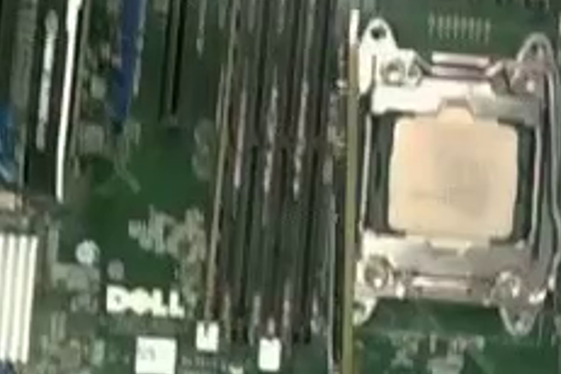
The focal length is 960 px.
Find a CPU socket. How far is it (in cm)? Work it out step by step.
Position in the image: (462, 129)
Opposite edges: (457, 301), (459, 56)
Apparent size = √((459 − 457)² + (301 − 56)²) = 245 px
Real size ≈ 8.3 cm
Distance = focal length × real size / apparent size = 960 × 8.3 / 245 = 32.5 cm
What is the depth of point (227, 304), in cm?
32.2
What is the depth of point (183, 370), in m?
0.32
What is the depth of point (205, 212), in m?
0.33
